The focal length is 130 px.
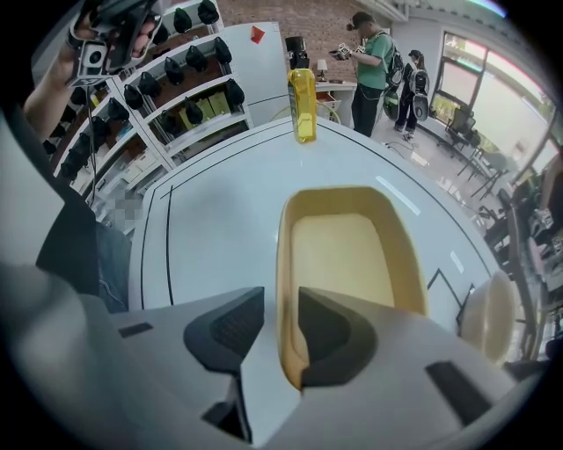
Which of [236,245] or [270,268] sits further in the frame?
[236,245]

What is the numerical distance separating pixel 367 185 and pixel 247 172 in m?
0.210

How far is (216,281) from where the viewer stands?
0.469ft

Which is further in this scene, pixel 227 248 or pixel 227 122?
pixel 227 122

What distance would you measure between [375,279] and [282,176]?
7.82 inches

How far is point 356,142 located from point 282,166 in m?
0.176

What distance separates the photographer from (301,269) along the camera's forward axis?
0.127 meters

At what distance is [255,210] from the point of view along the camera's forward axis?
0.623 ft

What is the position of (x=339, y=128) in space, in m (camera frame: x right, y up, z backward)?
(0.153, 0.243, -0.280)

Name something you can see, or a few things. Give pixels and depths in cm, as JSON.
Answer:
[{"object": "yellow container", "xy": [347, 250], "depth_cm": 13.0}, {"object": "worktop", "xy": [220, 220], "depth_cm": 19.1}]

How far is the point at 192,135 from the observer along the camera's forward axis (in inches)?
42.82

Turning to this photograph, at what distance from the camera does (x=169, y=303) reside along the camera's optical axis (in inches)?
5.18

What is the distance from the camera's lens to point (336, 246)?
13.3 centimetres

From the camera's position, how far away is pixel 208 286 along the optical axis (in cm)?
14.1

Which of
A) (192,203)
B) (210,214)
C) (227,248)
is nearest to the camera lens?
(227,248)

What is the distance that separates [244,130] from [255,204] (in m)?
1.756

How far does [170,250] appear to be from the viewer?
0.176 meters

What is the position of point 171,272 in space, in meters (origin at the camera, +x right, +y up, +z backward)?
(-0.158, -0.071, -0.156)
